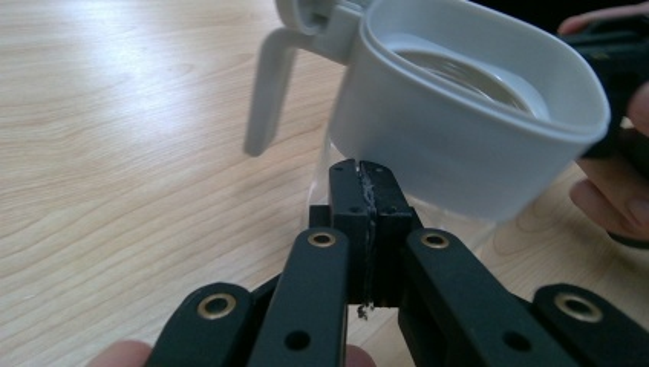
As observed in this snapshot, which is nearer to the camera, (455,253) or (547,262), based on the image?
(455,253)

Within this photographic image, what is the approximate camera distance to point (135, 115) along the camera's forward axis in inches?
7.64

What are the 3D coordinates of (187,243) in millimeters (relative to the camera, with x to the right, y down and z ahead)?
(-62, 27, 150)

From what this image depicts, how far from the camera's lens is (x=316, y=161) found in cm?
20.2

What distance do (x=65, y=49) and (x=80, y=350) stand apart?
0.658ft

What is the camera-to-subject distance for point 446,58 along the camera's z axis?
131 mm

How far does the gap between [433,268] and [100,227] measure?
0.477ft

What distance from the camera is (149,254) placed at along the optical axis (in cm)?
14.2

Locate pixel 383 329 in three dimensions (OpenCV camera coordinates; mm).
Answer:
(25, 63, 144)

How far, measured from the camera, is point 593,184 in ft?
0.61

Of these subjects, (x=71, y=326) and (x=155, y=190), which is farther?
(x=155, y=190)

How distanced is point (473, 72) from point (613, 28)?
93 millimetres

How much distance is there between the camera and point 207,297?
6.2 cm

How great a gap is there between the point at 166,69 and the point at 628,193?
0.28 meters

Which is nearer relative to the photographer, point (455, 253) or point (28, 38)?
point (455, 253)

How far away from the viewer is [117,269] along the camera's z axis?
13.6 centimetres

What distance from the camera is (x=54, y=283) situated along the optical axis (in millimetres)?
127

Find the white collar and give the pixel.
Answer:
[461,129]
